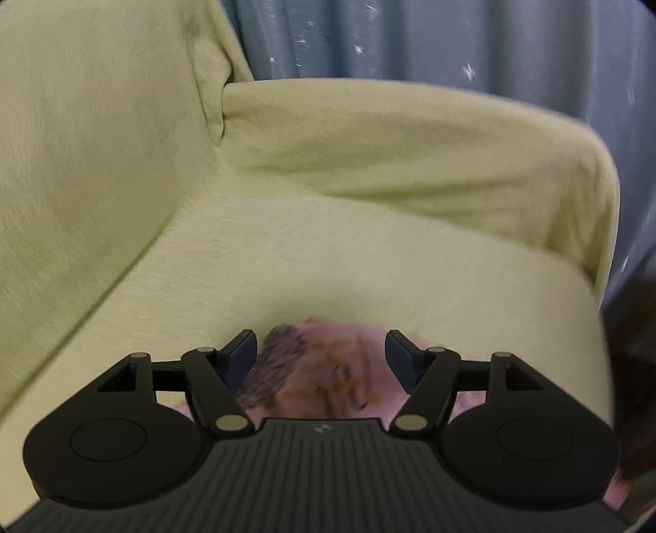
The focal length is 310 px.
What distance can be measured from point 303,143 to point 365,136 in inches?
3.49

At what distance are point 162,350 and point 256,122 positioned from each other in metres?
0.337

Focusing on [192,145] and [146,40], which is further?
[192,145]

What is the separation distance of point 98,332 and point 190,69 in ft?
1.189

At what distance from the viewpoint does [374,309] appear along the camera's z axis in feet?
0.829

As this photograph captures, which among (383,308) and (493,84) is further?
(493,84)

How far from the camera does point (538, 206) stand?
0.338m

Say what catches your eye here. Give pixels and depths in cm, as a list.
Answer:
- garment (323,373): 17.2 cm
- sofa backrest (82,156): 22.7 cm

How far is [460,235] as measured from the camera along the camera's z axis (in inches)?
13.20

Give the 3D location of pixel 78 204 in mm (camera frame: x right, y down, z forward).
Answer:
(-245, -67, 235)

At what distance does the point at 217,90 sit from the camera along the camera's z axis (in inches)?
15.46

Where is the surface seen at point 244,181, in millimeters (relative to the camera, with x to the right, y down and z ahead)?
(-115, -133, 437)

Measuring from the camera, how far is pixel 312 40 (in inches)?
17.57

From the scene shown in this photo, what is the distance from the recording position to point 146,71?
273 millimetres

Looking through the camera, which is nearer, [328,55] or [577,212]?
[577,212]

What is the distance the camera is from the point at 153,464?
43 millimetres

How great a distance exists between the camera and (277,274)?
290 mm

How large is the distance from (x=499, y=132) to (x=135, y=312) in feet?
1.434
